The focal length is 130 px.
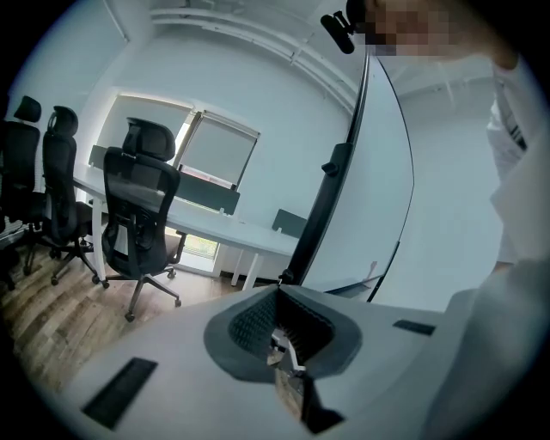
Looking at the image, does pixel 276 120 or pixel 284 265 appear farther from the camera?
pixel 284 265

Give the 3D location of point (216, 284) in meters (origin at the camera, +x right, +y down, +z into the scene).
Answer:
(-0.644, 0.709, 1.261)

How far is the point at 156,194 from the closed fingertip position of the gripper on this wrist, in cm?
69.6

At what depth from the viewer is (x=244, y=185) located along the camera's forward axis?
1.340 metres

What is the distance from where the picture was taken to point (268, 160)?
53.59 inches

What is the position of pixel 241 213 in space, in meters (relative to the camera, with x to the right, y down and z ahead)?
(-0.362, -0.072, 1.385)

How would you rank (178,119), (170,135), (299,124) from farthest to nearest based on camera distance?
(299,124)
(178,119)
(170,135)

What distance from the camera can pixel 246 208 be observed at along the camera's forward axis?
139.1cm

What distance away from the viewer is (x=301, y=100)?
4.219 ft

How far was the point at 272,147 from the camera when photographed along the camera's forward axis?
1.341 metres

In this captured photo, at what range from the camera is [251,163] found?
131.5 cm

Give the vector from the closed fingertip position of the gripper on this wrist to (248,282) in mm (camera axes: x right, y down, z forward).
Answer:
(-195, 388, 749)

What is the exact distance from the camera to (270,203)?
1.462m

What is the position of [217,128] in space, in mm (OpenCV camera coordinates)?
(-634, -1018, 1194)

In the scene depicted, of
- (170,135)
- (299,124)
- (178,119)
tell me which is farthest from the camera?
(299,124)

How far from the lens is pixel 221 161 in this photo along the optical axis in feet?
4.238

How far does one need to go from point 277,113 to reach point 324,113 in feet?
2.303

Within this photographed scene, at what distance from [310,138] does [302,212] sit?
37.53 inches

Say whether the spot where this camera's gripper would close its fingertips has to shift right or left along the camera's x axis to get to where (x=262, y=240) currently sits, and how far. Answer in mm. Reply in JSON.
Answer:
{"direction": "left", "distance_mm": 97}

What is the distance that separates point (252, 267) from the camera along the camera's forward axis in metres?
0.861

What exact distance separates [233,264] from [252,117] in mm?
1679

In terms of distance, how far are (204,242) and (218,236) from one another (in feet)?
3.285

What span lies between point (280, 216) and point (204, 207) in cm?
77.9

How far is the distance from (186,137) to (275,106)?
1057mm

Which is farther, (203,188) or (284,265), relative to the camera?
(284,265)

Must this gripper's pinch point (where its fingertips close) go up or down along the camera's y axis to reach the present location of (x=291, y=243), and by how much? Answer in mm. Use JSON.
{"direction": "down", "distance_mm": 155}

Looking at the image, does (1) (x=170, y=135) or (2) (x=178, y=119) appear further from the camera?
(2) (x=178, y=119)
